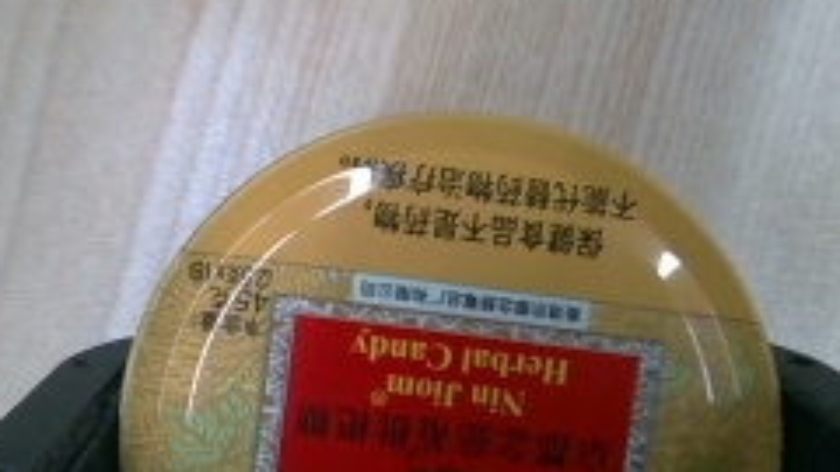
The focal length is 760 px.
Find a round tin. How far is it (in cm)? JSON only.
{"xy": [453, 417], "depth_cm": 7.0}
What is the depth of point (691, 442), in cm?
7.1
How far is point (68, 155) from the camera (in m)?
0.111
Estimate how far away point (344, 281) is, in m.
0.070
